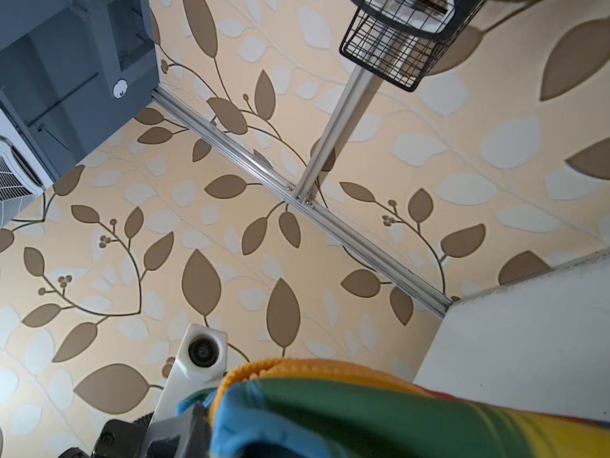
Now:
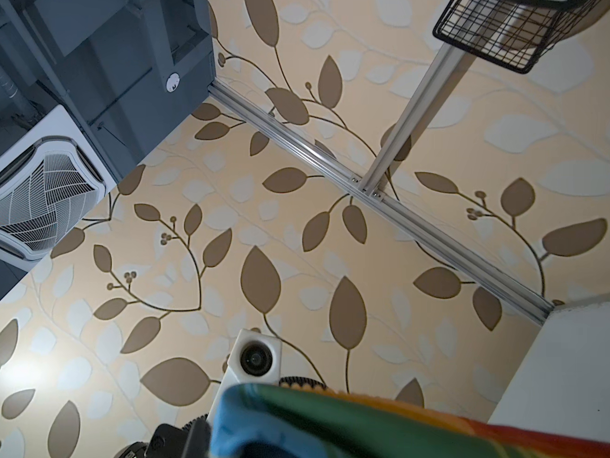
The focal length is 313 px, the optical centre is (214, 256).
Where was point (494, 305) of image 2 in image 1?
[407, 302]
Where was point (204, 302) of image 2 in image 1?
[144, 306]
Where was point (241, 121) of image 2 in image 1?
[184, 128]
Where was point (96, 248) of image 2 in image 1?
[27, 250]
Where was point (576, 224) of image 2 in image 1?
[464, 229]
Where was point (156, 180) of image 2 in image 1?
[95, 182]
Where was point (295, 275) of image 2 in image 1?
[235, 277]
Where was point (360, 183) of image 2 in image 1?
[294, 192]
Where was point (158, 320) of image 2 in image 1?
[95, 326]
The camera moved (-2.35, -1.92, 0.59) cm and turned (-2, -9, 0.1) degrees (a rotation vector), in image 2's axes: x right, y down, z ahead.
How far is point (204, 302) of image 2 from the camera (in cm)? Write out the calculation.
Match in image 1: (144, 306)
Lens distortion: small
Corrected for the turn = (144, 306) rotated by (2, 9, -0.1) degrees = (195, 294)
Disparity in x = 195 - 204 = -9 px, too small to triangulate
Depth: about 74.6 cm
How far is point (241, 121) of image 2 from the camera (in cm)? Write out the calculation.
Match in image 1: (184, 128)
Lens distortion: small, but non-square pixels can throw off triangulation
Depth: about 90.6 cm
